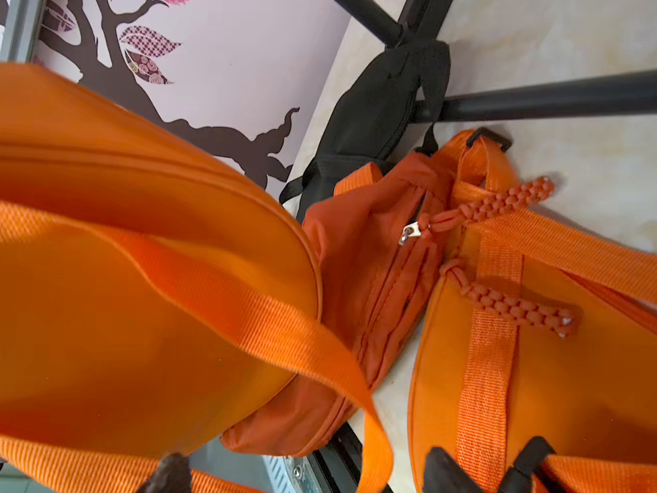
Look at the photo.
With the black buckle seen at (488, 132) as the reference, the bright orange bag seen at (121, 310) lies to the left in the picture.
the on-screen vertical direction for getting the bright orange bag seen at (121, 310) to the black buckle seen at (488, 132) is up
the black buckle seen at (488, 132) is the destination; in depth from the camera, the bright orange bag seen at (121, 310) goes farther
